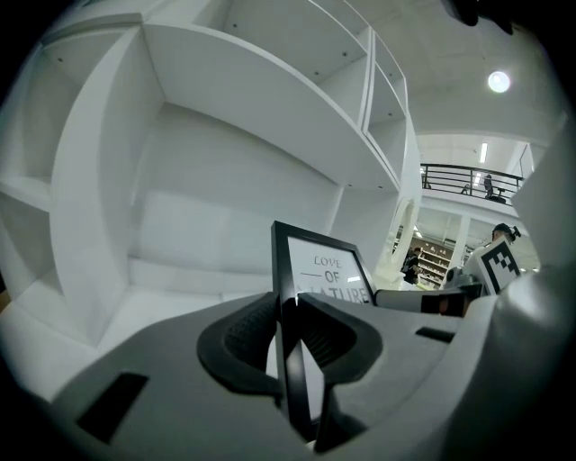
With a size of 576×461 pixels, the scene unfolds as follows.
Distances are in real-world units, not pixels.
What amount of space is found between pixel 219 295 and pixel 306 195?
1.519ft

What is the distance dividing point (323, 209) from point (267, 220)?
250 mm

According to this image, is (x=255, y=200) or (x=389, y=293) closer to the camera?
(x=389, y=293)

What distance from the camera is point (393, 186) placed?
358 millimetres

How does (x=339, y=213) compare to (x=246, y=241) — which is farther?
(x=339, y=213)

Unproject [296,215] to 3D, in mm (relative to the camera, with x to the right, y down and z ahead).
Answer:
(32, -51, 504)

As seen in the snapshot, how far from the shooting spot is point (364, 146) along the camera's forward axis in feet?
0.795

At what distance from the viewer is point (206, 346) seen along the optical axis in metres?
0.042

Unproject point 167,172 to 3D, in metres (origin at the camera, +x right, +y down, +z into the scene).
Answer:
(-0.314, -0.148, 0.271)

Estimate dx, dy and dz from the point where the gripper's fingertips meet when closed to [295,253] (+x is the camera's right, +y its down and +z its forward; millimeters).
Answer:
(0, -28, 31)

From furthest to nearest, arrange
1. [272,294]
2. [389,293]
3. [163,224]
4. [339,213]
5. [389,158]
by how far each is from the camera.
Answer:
1. [339,213]
2. [389,158]
3. [163,224]
4. [389,293]
5. [272,294]

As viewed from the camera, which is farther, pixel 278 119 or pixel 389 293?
pixel 278 119

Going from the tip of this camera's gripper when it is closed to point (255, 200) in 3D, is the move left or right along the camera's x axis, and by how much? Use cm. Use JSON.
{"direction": "left", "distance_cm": 11.1}

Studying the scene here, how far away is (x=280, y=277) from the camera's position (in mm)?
121

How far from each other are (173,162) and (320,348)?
457mm

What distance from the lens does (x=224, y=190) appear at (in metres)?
0.361

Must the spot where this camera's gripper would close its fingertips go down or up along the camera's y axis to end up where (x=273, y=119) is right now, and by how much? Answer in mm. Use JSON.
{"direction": "up", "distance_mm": 293}

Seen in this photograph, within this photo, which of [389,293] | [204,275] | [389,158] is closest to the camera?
[389,293]

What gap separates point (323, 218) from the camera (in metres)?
0.574

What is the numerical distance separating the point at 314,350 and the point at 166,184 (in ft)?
1.462

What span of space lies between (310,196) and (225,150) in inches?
13.01

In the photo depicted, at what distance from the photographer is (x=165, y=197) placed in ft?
0.932

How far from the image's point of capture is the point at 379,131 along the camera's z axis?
0.432 meters

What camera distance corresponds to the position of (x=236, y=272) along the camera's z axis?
0.422 metres

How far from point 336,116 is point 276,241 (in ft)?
0.769

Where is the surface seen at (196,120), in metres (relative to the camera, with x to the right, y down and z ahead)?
(-0.244, -0.291, 0.264)

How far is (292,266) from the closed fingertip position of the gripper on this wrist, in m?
0.028
